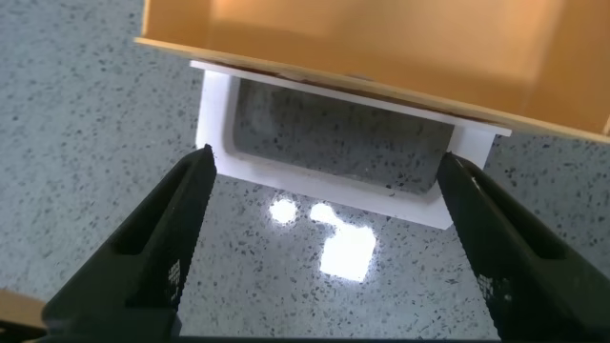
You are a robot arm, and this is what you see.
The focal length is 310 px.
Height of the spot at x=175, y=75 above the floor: 0 inches
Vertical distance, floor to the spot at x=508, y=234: 4 inches
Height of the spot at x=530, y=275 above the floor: 5 inches
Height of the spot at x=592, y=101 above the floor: 2 inches
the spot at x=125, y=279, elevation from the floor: 5 inches
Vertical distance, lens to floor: 8 inches
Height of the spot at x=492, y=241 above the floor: 4 inches
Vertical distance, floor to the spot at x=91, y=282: 5 inches
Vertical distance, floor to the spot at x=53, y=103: 0 inches
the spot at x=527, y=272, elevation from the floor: 5 inches
